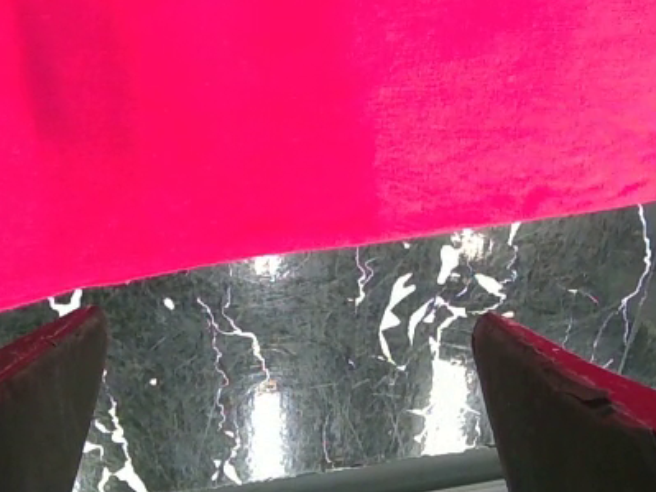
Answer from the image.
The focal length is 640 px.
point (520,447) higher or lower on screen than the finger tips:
lower
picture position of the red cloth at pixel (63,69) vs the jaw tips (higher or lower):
higher
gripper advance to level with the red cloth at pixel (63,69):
5.8 centimetres
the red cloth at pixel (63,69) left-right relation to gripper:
left
